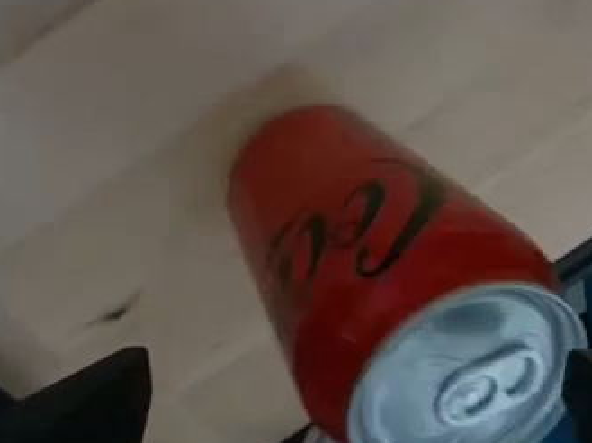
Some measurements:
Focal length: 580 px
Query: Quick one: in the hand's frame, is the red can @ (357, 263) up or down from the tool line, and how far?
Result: Up 1.3 cm.
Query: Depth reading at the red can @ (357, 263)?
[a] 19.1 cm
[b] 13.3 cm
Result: b
